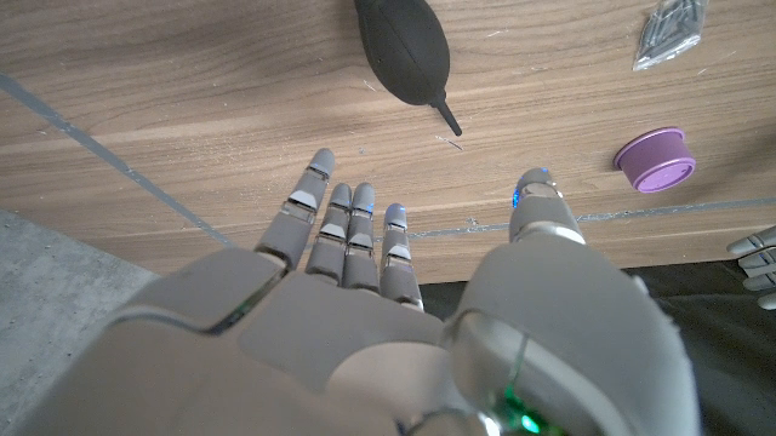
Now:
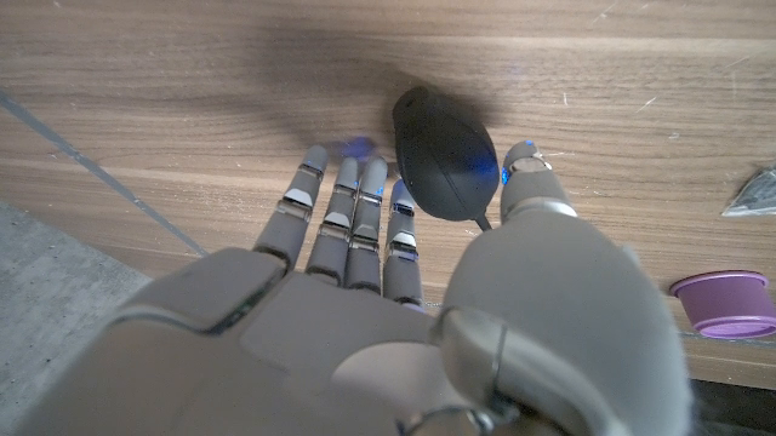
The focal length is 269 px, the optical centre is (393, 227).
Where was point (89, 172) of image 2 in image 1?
[80, 146]
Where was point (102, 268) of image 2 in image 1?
[101, 264]
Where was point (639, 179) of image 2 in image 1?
[563, 47]
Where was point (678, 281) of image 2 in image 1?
[618, 152]
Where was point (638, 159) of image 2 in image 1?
[558, 25]
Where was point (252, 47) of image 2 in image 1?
out of view
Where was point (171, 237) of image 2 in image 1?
[167, 211]
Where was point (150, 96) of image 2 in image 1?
[137, 40]
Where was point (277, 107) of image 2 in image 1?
[253, 29]
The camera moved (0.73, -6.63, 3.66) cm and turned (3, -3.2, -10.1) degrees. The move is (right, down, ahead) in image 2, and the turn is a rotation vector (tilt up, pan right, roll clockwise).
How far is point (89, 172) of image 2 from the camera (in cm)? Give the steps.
Same point in image 1: (80, 146)
Lens distortion: small
Without the rotation = (80, 146) rotated by (-3, 3.2, 10.1) degrees = (134, 117)
Parallax in y = 117 − 172 = -55 px
Pixels from centre = 117 − 227 = -110 px
Depth = (focal length × move down − pixels from centre × move ahead) ÷ parallax = (269 × (-6.63) − (-110) × 3.66) ÷ (-55) = (-1783.47 − (-402.6)) ÷ (-55) = -1380.87 ÷ (-55) = 25.1 cm
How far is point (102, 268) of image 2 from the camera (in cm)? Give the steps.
Same point in image 1: (101, 264)
Lens distortion: small
Without the rotation = (101, 264) rotated by (-3, 3.2, 10.1) degrees = (128, 228)
Parallax in y = 228 − 268 = -40 px
Pixels from centre = 228 − 227 = 1 px
Depth = (focal length × move down − pixels from centre × move ahead) ÷ parallax = (269 × (-6.63) − 1 × 3.66) ÷ (-40) = (-1783.47 − 3.66) ÷ (-40) = -1787.13 ÷ (-40) = 44.7 cm
